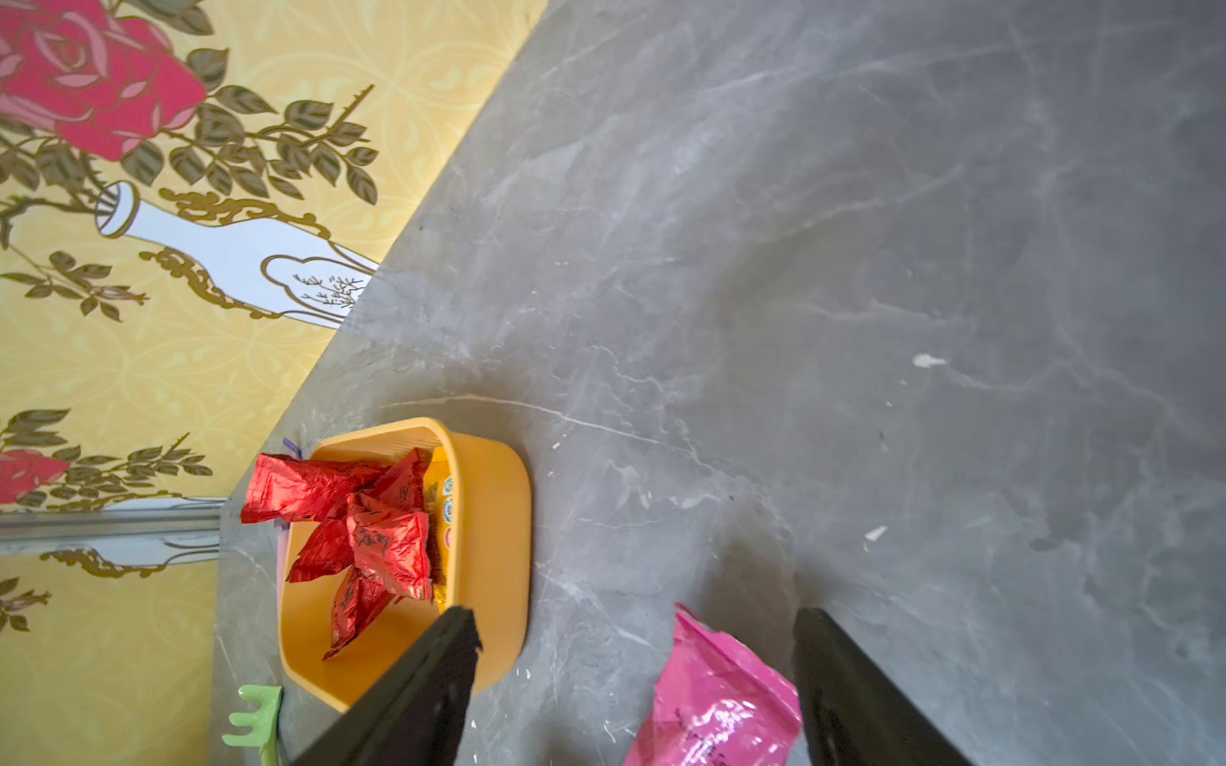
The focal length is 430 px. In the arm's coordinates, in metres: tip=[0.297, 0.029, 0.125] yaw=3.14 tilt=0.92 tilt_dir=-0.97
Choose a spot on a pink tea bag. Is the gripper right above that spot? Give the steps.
Pink tea bag: at (725, 711)
Where the gripper would land: (794, 569)
Gap right in the image ~ -0.015 m
Gap up in the image ~ -0.041 m
Image right, in the arm's axes = (cos(yaw), sin(yaw)) = (cos(3.14), sin(3.14)) = (-1.000, 0.002)
Image up, in the arm's axes = (-sin(yaw), cos(yaw)) = (-0.002, -1.000)
Move = gap right * image right + gap up * image up = -0.015 * (-1.000, 0.002) + (-0.041) * (-0.002, -1.000) = (0.015, 0.041) m
New position = tip + move = (0.297, 0.029) + (0.015, 0.041) = (0.312, 0.070) m
Distance to move = sqrt(0.015**2 + 0.041**2) = 0.044 m
Lined up (within 0.02 m)? 0.044 >= 0.02, so no
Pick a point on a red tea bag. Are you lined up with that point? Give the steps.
Red tea bag: at (300, 490)
Where the gripper would land: (794, 569)
Gap right in the image ~ -0.351 m
Gap up in the image ~ 0.033 m
Image right, in the arm's axes = (cos(yaw), sin(yaw)) = (cos(3.14), sin(3.14)) = (-1.000, 0.002)
Image up, in the arm's axes = (-sin(yaw), cos(yaw)) = (-0.002, -1.000)
Move = gap right * image right + gap up * image up = -0.351 * (-1.000, 0.002) + 0.033 * (-0.002, -1.000) = (0.351, -0.034) m
New position = tip + move = (0.297, 0.029) + (0.351, -0.034) = (0.648, -0.005) m
Distance to move = sqrt(0.351**2 + (-0.034)**2) = 0.353 m
Lined up (within 0.02 m)? 0.353 >= 0.02, so no
